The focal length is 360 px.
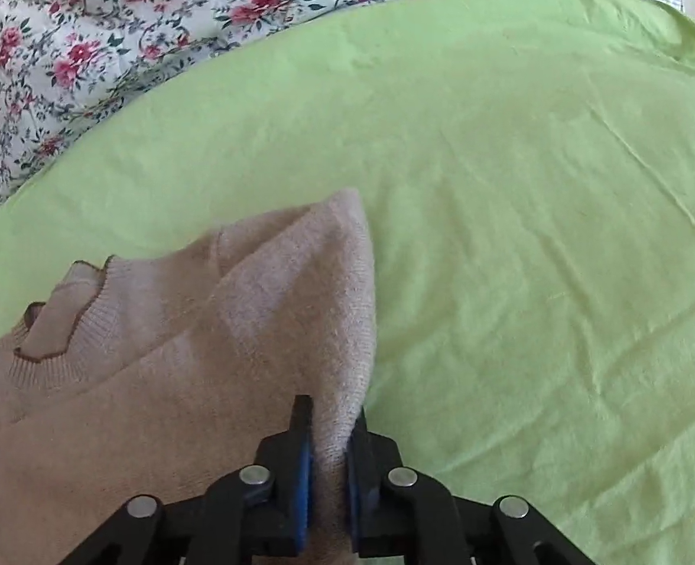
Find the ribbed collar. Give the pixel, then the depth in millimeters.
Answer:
(52,330), 205 millimeters

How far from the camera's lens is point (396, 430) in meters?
0.12

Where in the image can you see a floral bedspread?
[93, 28]

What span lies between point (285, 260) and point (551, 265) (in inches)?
4.38

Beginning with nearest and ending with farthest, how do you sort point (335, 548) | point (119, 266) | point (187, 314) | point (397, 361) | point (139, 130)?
point (335, 548)
point (397, 361)
point (187, 314)
point (119, 266)
point (139, 130)

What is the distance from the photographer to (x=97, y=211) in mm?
283

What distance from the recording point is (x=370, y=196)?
0.619 ft

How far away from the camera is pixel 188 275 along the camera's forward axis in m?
0.20

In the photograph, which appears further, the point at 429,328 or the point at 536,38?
the point at 536,38

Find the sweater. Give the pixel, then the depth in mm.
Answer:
(140,395), 162 mm

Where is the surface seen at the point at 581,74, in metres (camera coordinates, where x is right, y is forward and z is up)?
(0.180, 0.205, 0.164)

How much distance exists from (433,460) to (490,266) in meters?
0.08

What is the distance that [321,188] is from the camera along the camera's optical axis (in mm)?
208

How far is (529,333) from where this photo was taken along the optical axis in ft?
0.40

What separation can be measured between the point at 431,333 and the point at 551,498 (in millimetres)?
74

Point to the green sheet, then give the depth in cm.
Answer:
[565,218], 14.2 cm

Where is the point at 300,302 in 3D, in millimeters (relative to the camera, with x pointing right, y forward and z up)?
(-18, 141, -8)

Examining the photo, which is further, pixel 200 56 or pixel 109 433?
pixel 200 56

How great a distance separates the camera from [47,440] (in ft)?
0.52

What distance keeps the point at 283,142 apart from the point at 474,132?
131 millimetres

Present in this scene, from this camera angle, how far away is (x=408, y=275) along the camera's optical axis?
0.15m
